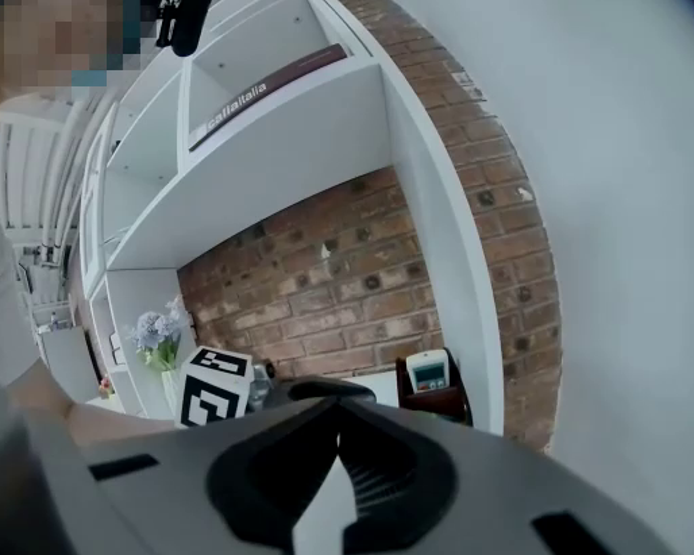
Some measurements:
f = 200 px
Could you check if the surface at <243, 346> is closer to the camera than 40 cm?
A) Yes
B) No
B)
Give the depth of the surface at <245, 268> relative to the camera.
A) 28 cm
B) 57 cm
B)
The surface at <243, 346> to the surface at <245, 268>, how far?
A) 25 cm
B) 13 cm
A)
